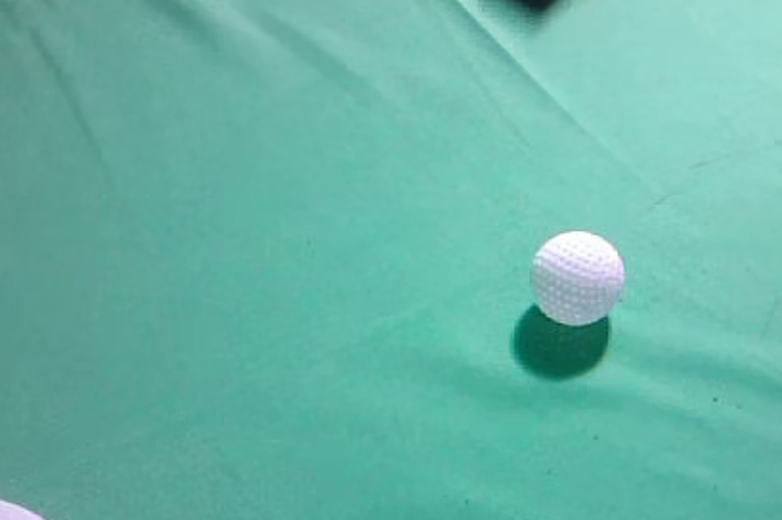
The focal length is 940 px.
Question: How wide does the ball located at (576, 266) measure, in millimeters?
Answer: Looks like 38 mm.

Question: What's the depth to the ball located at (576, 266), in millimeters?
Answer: 389 mm from the camera.

